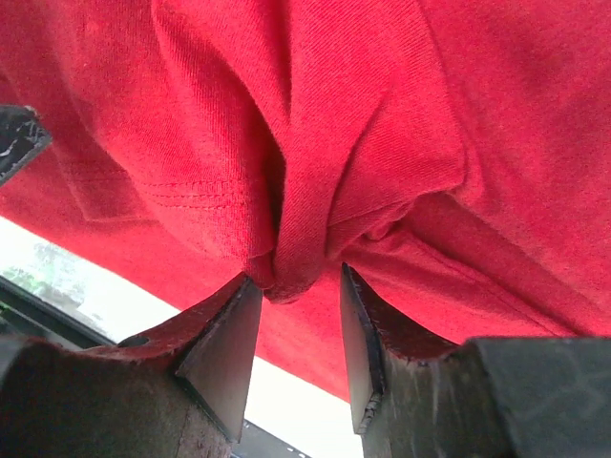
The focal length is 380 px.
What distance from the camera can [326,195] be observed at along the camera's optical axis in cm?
11.1

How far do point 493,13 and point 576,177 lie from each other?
0.169 feet

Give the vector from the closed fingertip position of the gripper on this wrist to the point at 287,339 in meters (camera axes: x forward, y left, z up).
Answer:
(0.045, 0.008, -0.040)

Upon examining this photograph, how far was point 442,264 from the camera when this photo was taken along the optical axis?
13.7 centimetres

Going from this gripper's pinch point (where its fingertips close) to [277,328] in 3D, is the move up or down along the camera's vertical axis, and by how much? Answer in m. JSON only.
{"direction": "down", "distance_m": 0.033}

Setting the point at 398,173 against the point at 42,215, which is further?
the point at 42,215

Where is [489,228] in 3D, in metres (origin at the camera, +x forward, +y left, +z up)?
(0.124, -0.058, 0.000)

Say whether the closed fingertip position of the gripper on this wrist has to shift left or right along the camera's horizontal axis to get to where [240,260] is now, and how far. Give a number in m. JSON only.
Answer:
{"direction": "left", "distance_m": 0.018}

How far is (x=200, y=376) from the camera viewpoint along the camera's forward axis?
72 millimetres

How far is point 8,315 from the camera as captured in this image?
0.929 feet

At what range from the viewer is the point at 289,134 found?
4.11 inches

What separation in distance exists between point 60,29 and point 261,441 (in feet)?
0.999

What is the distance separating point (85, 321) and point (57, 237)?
105 mm

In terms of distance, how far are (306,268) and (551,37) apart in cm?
9.1

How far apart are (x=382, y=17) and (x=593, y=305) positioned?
11.9 centimetres

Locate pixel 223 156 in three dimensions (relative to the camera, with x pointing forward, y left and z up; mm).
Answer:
(110, 26, 21)

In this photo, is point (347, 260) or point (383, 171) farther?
point (347, 260)

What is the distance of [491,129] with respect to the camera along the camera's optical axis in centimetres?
10.4

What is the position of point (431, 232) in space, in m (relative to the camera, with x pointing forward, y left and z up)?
(0.131, -0.042, -0.002)

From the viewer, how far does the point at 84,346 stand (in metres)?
0.290

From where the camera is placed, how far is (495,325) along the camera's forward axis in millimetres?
147

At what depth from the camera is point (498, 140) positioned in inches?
4.16

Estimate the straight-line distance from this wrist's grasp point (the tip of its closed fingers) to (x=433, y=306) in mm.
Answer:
56

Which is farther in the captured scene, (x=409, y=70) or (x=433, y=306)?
(x=433, y=306)

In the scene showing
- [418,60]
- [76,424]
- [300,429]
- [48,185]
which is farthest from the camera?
[300,429]

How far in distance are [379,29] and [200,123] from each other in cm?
5.5

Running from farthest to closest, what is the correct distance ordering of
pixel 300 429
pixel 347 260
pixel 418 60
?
pixel 300 429 → pixel 347 260 → pixel 418 60
